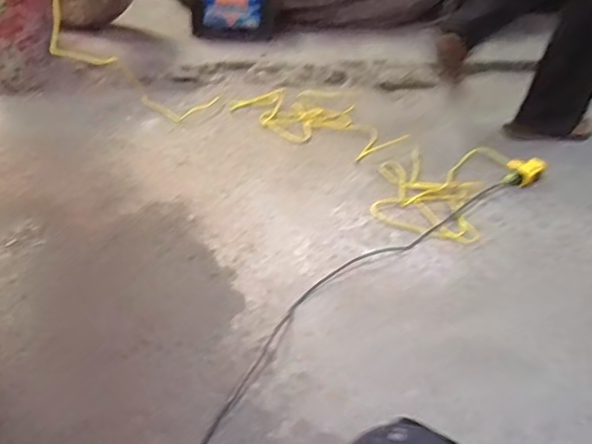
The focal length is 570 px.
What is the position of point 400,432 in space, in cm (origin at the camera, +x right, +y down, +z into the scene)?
(7.5, 15.4, 42.4)

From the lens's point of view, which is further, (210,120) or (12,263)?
(210,120)

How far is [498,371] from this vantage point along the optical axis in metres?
1.03

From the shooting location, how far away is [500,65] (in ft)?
6.92

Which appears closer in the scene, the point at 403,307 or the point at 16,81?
the point at 403,307

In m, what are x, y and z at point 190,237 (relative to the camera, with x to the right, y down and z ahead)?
(-0.241, 0.036, 1.286)

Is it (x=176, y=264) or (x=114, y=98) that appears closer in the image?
(x=176, y=264)

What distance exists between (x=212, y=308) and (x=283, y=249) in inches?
10.03

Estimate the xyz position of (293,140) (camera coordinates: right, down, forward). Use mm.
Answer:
(-10, -224, 1606)

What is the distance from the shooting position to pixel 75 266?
1133mm

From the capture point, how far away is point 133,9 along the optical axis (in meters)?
2.29

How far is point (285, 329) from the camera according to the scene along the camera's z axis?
1.05 m

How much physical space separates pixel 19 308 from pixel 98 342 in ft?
0.57

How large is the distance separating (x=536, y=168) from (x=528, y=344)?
54.3cm

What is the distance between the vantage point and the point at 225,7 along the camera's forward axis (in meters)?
1.88

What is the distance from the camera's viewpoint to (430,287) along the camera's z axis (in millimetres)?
1183

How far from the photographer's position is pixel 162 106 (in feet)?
5.56

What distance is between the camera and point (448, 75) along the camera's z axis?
6.000ft

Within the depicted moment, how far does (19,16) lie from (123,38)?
50.3 cm

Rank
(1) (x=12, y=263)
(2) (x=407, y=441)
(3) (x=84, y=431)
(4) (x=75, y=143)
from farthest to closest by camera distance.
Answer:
(4) (x=75, y=143) → (1) (x=12, y=263) → (3) (x=84, y=431) → (2) (x=407, y=441)

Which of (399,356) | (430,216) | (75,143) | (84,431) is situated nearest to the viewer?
(84,431)

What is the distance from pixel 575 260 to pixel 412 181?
1.330ft

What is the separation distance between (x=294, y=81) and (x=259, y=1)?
342mm
